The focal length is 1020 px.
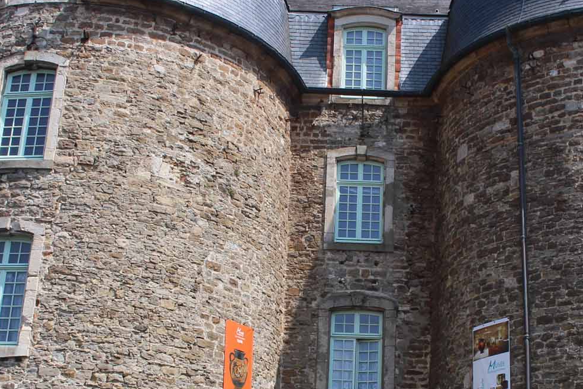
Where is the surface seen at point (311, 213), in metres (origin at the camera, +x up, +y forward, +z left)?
(-0.32, 17.17, -0.33)

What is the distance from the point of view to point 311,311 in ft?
54.1

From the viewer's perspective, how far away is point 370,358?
1620cm

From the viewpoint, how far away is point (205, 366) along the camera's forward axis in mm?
14408

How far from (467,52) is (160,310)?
6360mm

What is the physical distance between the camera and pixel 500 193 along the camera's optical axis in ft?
49.6

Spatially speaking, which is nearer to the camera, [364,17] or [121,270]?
[121,270]

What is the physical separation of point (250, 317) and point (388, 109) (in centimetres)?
468

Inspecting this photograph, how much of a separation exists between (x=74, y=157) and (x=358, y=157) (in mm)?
5017

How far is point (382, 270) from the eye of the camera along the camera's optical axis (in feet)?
54.8

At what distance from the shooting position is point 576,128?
48.2ft

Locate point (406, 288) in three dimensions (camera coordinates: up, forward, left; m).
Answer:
(-1.53, 16.54, -1.88)

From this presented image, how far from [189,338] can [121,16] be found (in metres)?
5.02

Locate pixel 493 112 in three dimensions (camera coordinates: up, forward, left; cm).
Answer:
(127, 1573, -311)

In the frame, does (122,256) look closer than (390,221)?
Yes

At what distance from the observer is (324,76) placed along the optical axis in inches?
714

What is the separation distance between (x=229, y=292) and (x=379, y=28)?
6.16 metres

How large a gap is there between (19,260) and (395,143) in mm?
6628

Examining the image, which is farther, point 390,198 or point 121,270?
point 390,198

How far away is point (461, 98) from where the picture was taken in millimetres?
16541

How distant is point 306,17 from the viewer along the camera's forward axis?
62.2ft
